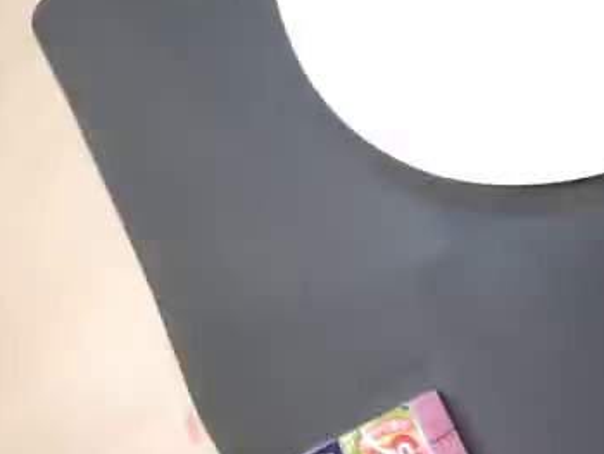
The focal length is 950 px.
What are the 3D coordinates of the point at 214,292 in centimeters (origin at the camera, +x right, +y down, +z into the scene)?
(-2.4, 1.8, 26.1)

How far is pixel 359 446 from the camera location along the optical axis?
0.197m

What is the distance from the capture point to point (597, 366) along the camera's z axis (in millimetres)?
189

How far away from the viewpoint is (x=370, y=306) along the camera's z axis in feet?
0.740

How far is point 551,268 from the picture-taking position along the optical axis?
19.6cm

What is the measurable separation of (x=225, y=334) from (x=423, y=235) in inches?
2.69

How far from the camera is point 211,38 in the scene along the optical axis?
0.271 m

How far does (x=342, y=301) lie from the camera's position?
0.231 m

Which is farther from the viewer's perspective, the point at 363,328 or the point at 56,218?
the point at 56,218

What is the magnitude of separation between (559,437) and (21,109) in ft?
0.769

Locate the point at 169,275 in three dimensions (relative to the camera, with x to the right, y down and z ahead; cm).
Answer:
(-3.9, 1.4, 27.5)

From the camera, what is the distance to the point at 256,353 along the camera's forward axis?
0.248 meters

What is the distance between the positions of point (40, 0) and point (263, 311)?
0.164 metres

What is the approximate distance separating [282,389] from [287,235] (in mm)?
39

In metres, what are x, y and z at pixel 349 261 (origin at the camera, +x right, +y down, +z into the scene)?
(0.012, 0.008, 0.231)

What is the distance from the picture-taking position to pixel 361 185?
23.0 centimetres

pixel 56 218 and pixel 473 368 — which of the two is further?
pixel 56 218

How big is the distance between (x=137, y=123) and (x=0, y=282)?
97 millimetres

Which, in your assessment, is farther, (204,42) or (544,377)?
(204,42)

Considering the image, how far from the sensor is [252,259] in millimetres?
253
